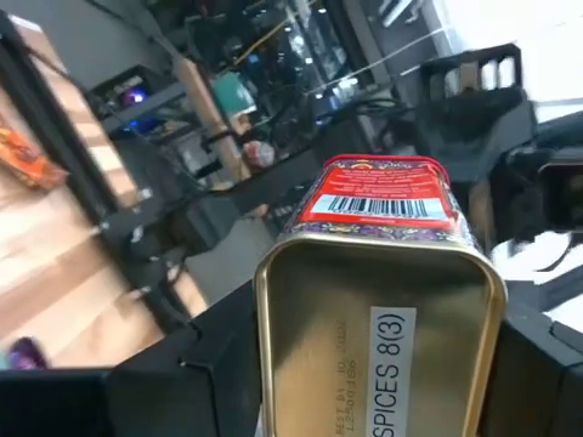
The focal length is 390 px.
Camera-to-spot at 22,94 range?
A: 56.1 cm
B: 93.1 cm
A

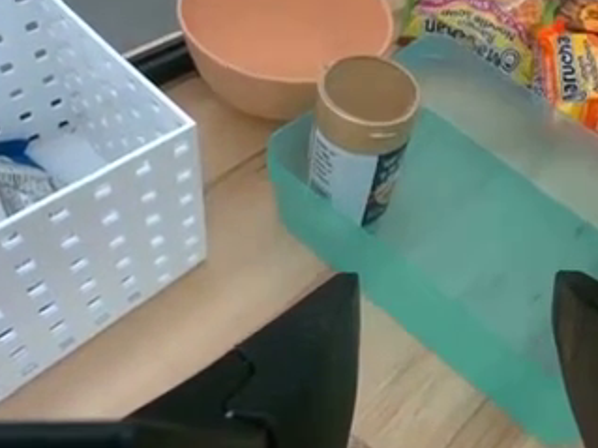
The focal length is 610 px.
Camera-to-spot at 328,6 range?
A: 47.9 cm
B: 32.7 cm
A

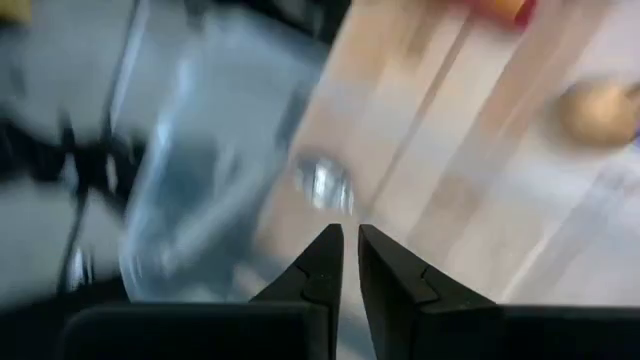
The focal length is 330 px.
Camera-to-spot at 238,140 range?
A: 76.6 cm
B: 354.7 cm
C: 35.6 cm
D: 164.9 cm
C

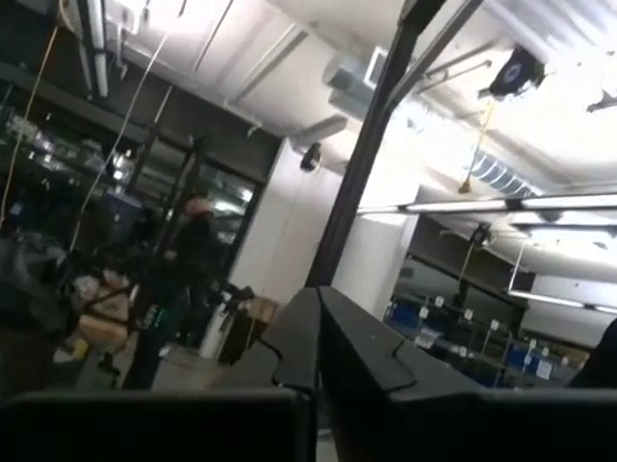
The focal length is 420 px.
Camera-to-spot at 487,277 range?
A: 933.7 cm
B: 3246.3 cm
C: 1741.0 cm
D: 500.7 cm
D

